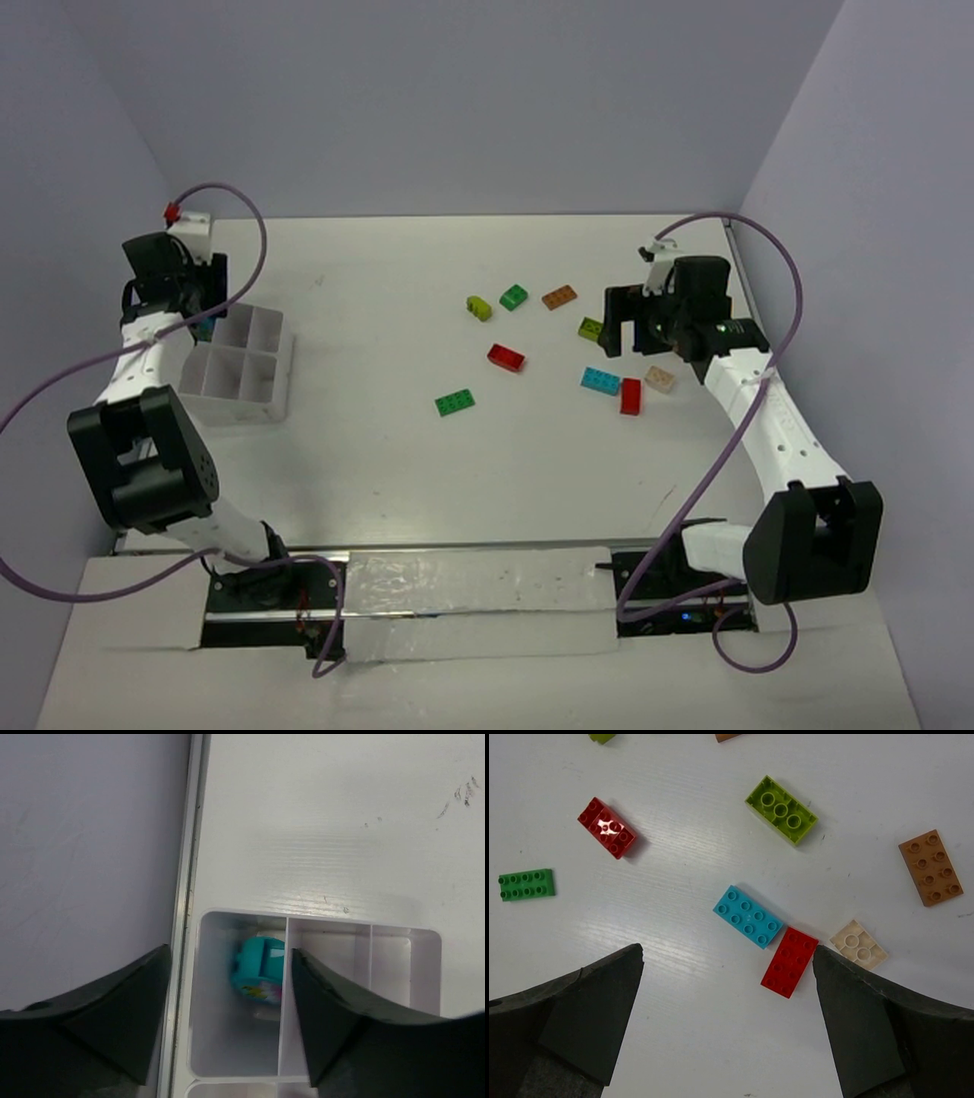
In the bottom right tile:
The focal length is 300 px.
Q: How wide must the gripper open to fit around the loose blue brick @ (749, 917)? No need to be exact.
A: 0.03 m
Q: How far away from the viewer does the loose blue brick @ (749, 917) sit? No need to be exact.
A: 0.29 m
